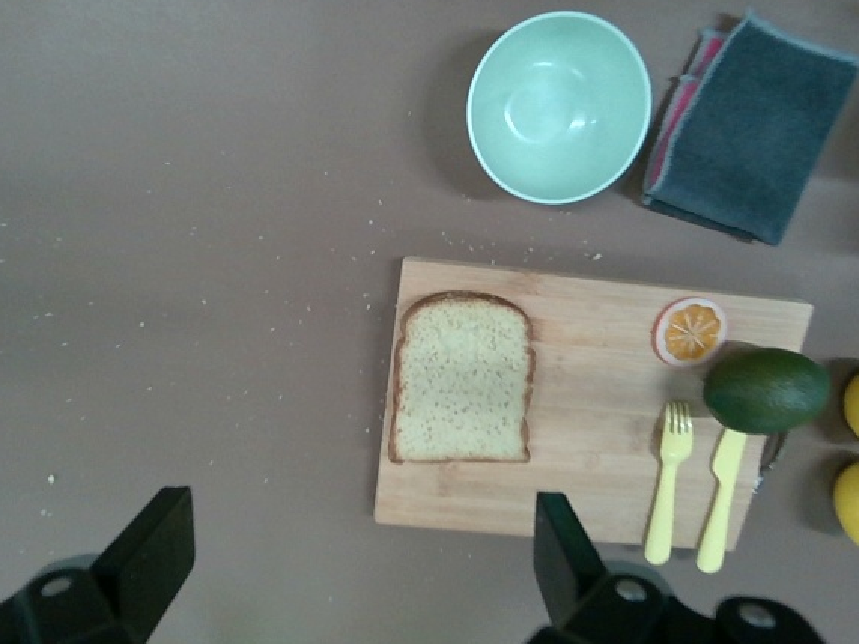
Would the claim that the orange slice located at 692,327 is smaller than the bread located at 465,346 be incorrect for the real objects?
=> No
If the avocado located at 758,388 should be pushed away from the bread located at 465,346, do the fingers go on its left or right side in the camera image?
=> Left
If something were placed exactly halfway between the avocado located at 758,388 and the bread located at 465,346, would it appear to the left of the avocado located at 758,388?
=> Yes
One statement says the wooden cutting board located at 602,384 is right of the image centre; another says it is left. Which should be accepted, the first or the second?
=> The first
